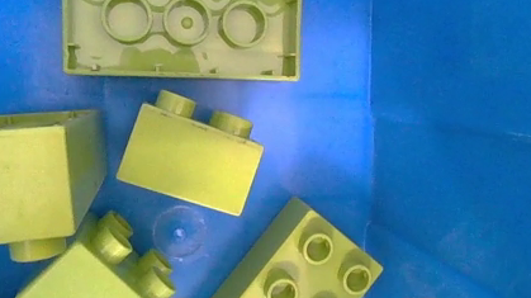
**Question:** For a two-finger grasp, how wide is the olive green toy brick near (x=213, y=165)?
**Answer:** 20 mm

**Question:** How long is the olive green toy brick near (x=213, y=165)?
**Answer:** 32 mm

